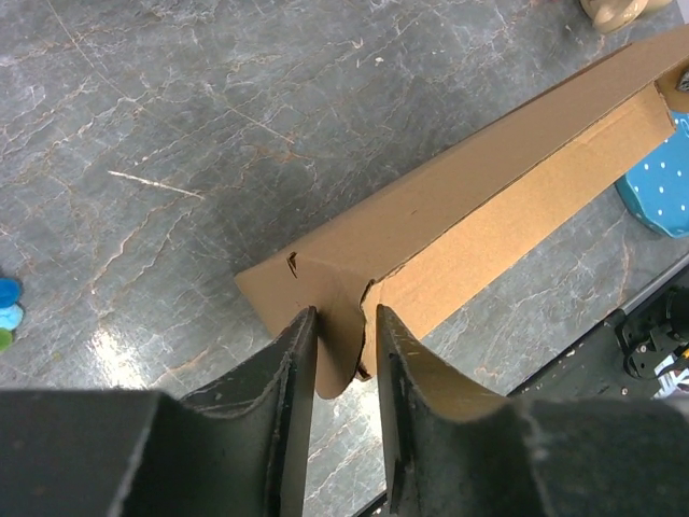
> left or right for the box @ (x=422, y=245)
right
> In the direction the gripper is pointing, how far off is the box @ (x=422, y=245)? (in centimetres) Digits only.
0.8
